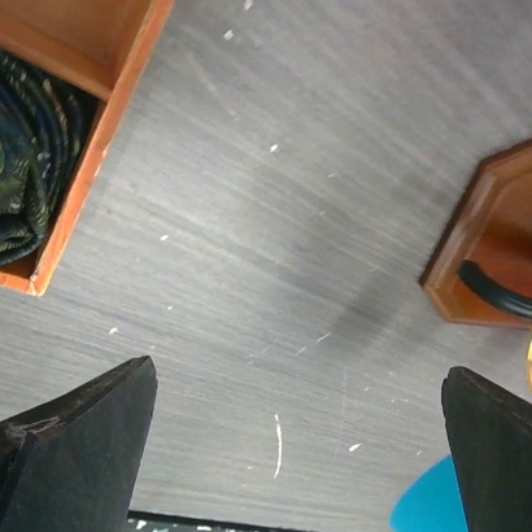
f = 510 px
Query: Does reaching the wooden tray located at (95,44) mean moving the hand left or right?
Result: Left, no doubt.
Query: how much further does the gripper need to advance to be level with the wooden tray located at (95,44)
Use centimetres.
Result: That'd be 12.9 cm.
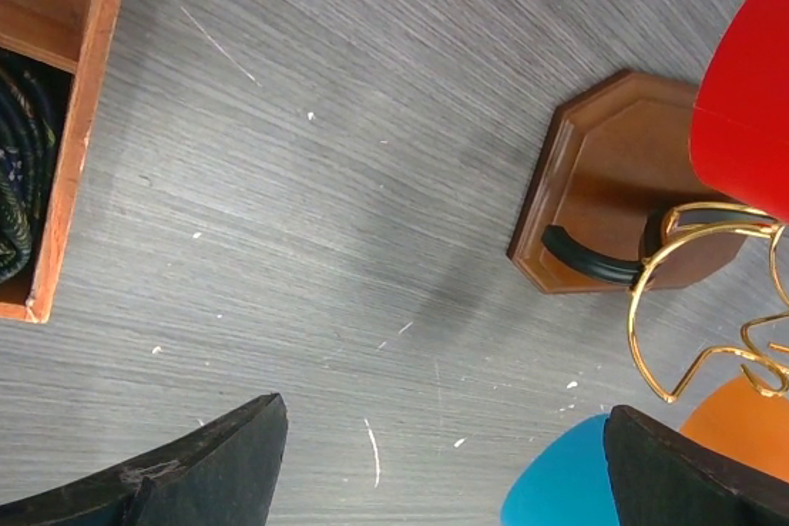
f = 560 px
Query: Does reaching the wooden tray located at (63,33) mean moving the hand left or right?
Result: Left, no doubt.
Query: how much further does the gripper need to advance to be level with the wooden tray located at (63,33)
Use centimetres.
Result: That'd be 9.7 cm.
